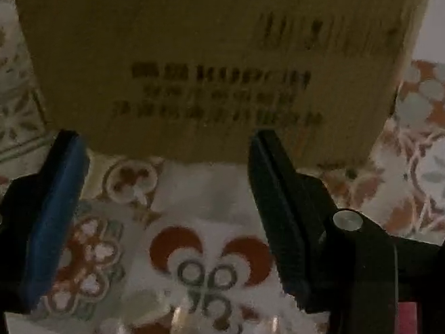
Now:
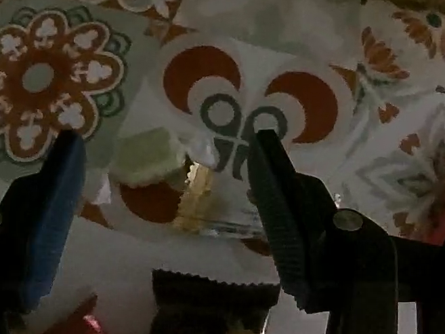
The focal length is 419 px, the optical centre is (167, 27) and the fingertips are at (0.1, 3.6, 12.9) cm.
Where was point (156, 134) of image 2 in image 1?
[148, 293]
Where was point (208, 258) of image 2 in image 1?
out of view
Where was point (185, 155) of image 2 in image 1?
[170, 305]
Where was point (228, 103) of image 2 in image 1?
[195, 265]
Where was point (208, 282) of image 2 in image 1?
out of view
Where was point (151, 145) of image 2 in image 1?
[146, 300]
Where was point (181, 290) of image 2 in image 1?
out of view
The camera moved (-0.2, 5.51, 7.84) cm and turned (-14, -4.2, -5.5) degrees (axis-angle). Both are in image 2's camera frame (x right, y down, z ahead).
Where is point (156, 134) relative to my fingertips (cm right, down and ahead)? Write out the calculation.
In image 1: (148, 293)
Lens distortion: too large to triangulate
Depth by eye ≈ 15.2 cm
Right of the camera = (x - centre x) × depth / focal length = (156 - 167) × 15.2 / 419 = -0.4 cm
Down from the camera = (y - centre y) × depth / focal length = (134 - 27) × 15.2 / 419 = 3.9 cm
From the fingertips = (right, down, depth) - fingertips = (-0.4, 3.9, 15.2) - (0.1, 3.6, 12.9) = (-0.5, 0.3, 2.3) cm
Between the fingers? no
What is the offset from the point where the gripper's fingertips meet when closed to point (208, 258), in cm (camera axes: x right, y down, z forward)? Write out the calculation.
In image 1: out of view, so can't triangulate
Depth by eye ≈ 12.7 cm
Right of the camera ≈ 1.4 cm
Down from the camera ≈ 7.9 cm
From the fingertips = (right, down, depth) - fingertips = (1.4, 7.9, 12.7) - (0.1, 3.6, 12.9) = (1.3, 4.3, -0.2) cm
Between the fingers? no
